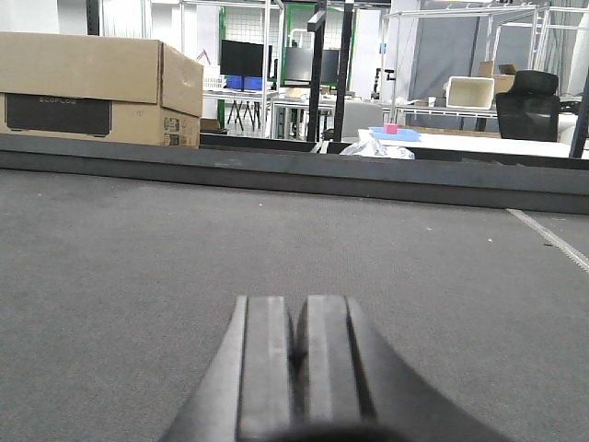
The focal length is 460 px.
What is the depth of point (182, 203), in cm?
83.0
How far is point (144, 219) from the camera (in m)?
0.73
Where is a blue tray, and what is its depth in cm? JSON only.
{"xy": [396, 135], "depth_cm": 215.0}
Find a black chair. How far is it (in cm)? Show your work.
Pixel: (520, 97)
Edges: (496, 105), (560, 105)
Apparent span = 560 - 496 = 64 px
True span ≈ 36.9 cm
Depth = focal length · true span / apparent span = 460 · 36.9 / 64 = 265.2 cm
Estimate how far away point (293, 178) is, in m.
0.94
